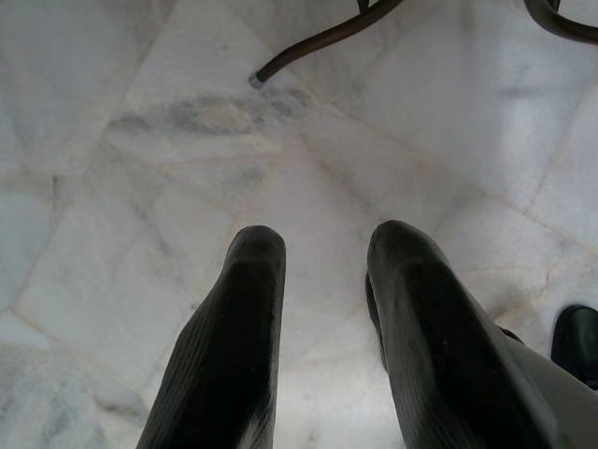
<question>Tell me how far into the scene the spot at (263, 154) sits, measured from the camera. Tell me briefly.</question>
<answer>Depth: 26.8 inches.</answer>
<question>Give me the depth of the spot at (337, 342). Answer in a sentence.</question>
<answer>It's roughly 25.5 inches from the lens.</answer>
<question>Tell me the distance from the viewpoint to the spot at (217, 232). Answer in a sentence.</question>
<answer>That's 27.0 inches.</answer>
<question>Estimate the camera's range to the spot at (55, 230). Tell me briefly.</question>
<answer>Maybe 28.8 inches.</answer>
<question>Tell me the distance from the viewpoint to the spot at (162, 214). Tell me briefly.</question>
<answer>Somewhere near 27.7 inches.</answer>
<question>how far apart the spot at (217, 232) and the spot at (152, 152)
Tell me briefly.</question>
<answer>Estimated: 7.8 inches.</answer>
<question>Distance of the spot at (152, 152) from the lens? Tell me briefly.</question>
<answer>28.0 inches, roughly.</answer>
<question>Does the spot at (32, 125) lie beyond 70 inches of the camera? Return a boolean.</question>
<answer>False</answer>
